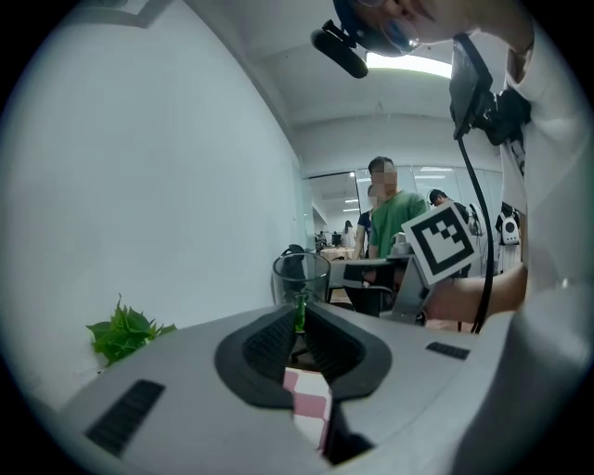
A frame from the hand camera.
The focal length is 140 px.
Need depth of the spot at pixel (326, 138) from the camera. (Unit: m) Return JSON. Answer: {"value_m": 2.447}
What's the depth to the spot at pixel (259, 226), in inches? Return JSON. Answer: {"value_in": 35.6}
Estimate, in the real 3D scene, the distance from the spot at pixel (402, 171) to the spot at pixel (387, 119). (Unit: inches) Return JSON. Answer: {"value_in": 44.4}
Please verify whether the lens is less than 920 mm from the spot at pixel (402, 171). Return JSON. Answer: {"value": false}
